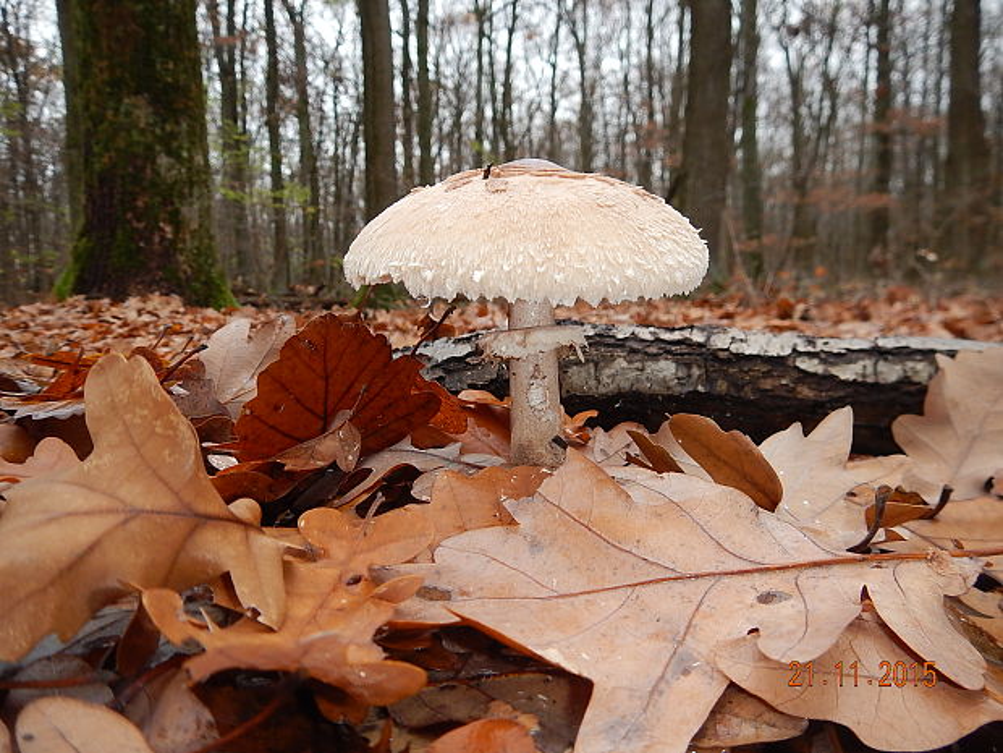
Query: Please tell me whether the dry oak leaf @ (308, 635) or the mushroom @ (529, 266) is farther from the camera.
Result: The mushroom.
Query: Is the width of the mushroom @ (529, 266) above 6cm? True or false?
Result: True.
Query: Tell me the distance from the viewpoint to the twig @ (874, 522). No need to be exact.
Result: 21cm.
Query: farther from camera: the fallen log @ (725, 378) or the mushroom stem @ (534, 394)?
Result: The fallen log.
